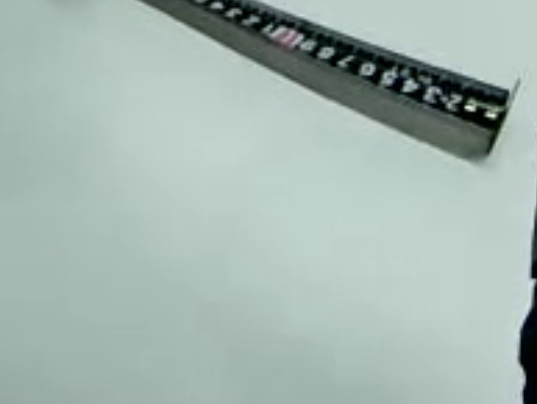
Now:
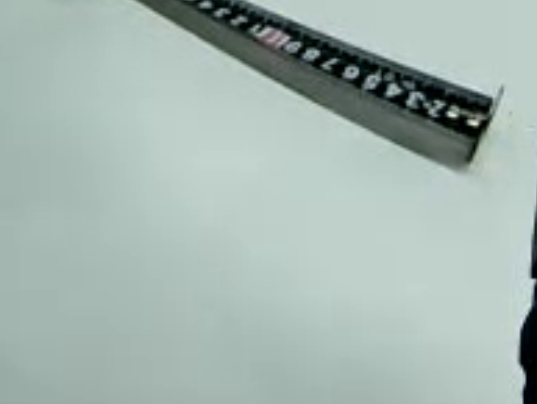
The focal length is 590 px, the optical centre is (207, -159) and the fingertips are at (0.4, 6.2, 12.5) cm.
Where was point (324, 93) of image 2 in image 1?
[339, 90]
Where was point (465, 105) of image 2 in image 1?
[482, 98]
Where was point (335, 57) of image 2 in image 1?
[351, 54]
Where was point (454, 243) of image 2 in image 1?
[467, 239]
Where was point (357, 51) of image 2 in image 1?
[373, 48]
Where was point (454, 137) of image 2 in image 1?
[473, 130]
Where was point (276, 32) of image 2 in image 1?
[290, 31]
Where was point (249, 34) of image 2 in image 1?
[261, 34]
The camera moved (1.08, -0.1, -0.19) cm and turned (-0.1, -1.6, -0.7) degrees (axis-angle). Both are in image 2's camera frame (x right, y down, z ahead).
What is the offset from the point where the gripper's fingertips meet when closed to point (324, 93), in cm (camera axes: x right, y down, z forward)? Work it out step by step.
Match in image 1: (339, 90)
Lens distortion: large, but it has little effect on this depth
Without the rotation = (339, 90) rotated by (0.1, 1.6, 0.7) degrees = (353, 92)
Shift in x = 353 − 324 = 29 px
Pixels from centre = 353 − 207 = 146 px
Depth = (focal length × move right − pixels from centre × move ahead) ÷ shift = (590 × 1.08 − 146 × (-0.19)) ÷ 29 = (637.2 − (-27.74)) ÷ 29 = 664.94 ÷ 29 = 22.9 cm
Right of the camera ≈ 4.9 cm
Down from the camera ≈ 10.6 cm
From the fingertips = (right, down, depth) − fingertips = (4.9, 10.6, 22.9) − (0.4, 6.2, 12.5) = (4.5, 4.4, 10.4) cm
Between the fingers? no
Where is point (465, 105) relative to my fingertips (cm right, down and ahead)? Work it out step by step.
Match in image 1: (482, 98)
Lens distortion: too large to triangulate
Depth ≈ 19.7 cm
Right of the camera ≈ 10.0 cm
Down from the camera ≈ 10.2 cm
From the fingertips = (right, down, depth) − fingertips = (10.0, 10.2, 19.7) − (0.4, 6.2, 12.5) = (9.6, 4.0, 7.2) cm
Between the fingers? no
